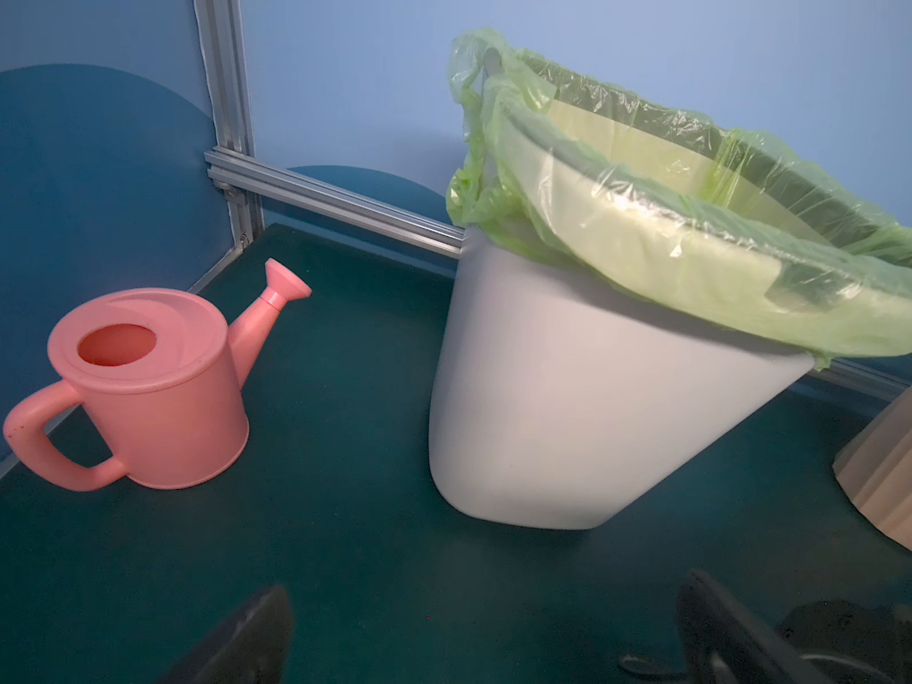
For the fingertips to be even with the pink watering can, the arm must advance 164 millimeters.
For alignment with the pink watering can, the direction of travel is left.
